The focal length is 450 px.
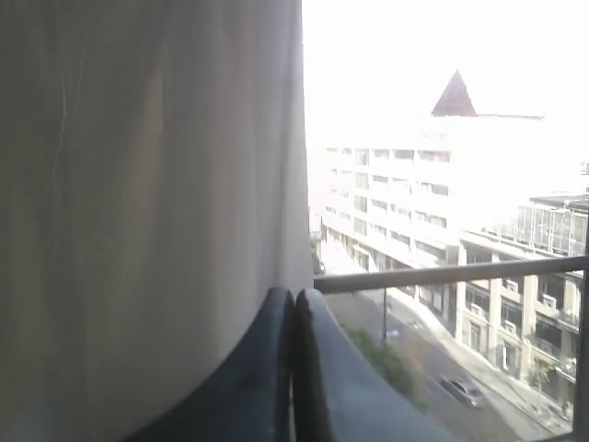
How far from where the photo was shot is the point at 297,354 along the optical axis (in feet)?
0.314

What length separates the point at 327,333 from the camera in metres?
0.091

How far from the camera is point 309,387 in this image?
0.245 feet

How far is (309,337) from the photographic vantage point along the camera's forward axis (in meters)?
0.090

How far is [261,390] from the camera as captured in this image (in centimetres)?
7.1

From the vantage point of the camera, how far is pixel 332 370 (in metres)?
0.078

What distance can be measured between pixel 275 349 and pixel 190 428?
28 millimetres

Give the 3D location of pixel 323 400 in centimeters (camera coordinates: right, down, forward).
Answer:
(0.5, 3.0, 6.9)

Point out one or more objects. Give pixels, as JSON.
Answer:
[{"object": "window railing", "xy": [450, 275]}, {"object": "pale curtain", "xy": [147, 184]}]

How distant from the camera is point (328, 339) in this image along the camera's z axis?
89mm

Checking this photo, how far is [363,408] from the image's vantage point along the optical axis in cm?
6.7

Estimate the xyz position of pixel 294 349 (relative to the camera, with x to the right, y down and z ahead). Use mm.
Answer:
(0, 32, 98)
